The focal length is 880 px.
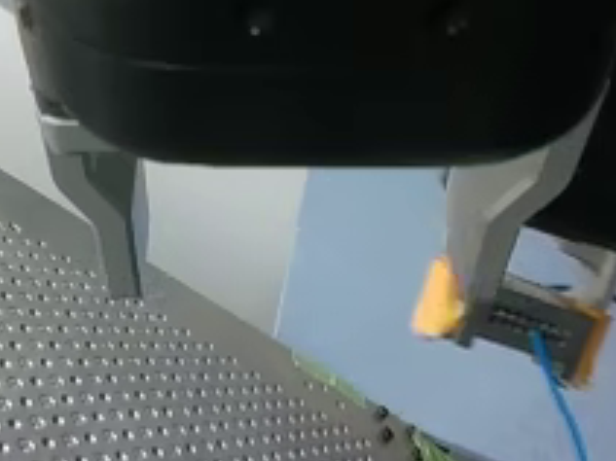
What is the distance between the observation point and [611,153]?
304 mm

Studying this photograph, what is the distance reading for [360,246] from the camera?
0.948 metres

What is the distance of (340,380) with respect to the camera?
729 millimetres

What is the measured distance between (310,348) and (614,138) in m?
0.489

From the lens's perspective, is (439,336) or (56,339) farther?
(56,339)

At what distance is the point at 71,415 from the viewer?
484 mm

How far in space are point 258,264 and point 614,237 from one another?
0.865 m

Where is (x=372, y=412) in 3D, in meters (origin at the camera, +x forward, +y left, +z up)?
(0.716, -0.051, -0.146)

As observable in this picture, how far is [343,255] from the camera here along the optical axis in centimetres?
92.0

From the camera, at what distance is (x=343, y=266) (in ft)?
2.962

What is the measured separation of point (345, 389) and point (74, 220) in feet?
0.835

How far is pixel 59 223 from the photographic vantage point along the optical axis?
64.1 cm

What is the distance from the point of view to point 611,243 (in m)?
0.307

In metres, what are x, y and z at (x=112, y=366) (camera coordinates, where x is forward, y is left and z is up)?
(0.541, 0.121, -0.084)

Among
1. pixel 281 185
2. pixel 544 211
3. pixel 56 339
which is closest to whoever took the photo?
pixel 544 211

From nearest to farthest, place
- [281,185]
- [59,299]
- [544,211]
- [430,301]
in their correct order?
[544,211], [430,301], [59,299], [281,185]

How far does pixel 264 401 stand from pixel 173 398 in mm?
89

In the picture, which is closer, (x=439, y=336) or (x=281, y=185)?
(x=439, y=336)

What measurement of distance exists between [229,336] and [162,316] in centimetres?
6.1

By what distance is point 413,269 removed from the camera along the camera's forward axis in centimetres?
95.2

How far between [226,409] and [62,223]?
0.188 metres

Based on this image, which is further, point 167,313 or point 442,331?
point 167,313

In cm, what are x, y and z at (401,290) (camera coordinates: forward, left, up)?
(90.7, -9.4, -6.1)
